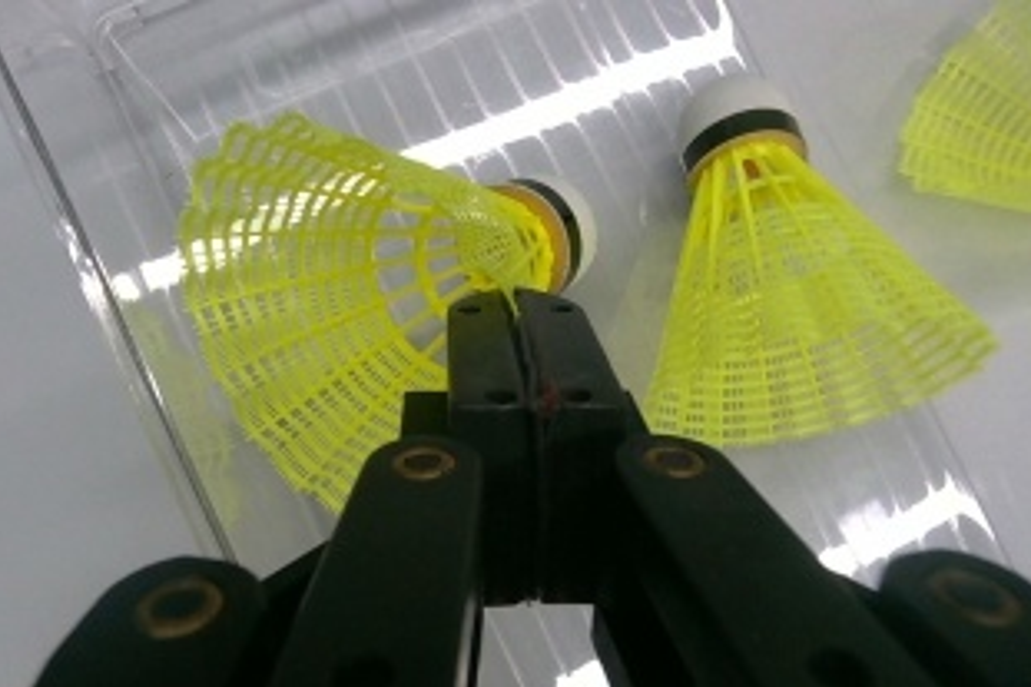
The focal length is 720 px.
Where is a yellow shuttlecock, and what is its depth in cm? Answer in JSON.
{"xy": [813, 366], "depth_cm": 16.8}
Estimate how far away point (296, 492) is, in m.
0.17
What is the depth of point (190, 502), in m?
0.17
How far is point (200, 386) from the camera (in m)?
0.17
